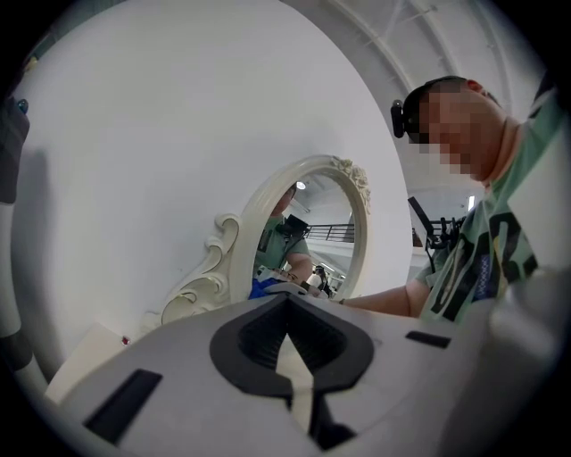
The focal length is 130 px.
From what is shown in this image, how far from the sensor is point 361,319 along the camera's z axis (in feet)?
0.209

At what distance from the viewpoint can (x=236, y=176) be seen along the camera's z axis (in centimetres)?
28.2

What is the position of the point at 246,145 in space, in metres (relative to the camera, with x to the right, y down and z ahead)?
(-0.096, -0.205, 0.291)

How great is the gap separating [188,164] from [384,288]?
116.2 centimetres

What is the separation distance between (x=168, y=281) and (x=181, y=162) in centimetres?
25.0

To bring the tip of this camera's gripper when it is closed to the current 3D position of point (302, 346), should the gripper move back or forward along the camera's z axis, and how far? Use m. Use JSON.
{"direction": "back", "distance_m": 0.026}

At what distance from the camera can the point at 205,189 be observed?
25.2 centimetres

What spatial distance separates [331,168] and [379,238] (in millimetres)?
523

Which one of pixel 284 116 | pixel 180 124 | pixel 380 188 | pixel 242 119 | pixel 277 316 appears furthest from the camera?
pixel 380 188

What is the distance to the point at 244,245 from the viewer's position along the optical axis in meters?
0.270

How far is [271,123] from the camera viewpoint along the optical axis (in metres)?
0.324

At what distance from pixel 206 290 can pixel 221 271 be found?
0.168 feet

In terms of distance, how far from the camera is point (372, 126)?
749 mm

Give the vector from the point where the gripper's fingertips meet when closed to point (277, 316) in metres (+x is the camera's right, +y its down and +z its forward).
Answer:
(-0.014, 0.011, -0.022)

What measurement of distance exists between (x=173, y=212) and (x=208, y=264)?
12.7 cm

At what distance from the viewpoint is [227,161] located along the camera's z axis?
0.270 meters

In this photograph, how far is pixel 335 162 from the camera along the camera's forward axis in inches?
16.19

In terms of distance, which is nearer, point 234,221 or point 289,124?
point 234,221

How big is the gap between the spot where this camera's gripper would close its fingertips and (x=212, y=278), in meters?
0.208

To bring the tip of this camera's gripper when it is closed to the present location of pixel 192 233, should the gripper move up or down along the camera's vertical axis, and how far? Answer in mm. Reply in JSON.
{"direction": "up", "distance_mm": 44}

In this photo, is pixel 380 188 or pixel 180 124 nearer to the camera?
pixel 180 124

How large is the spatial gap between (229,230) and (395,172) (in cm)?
142.4

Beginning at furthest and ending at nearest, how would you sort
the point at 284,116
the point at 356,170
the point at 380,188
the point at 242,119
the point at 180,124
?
the point at 380,188 > the point at 356,170 > the point at 284,116 > the point at 242,119 > the point at 180,124

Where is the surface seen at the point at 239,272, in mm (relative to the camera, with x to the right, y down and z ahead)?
(-97, 92, 265)

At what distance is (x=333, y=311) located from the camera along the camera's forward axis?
0.076 metres

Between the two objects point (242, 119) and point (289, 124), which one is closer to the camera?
point (242, 119)

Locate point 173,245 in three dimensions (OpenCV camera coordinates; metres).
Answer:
(-0.225, 0.033, 0.223)
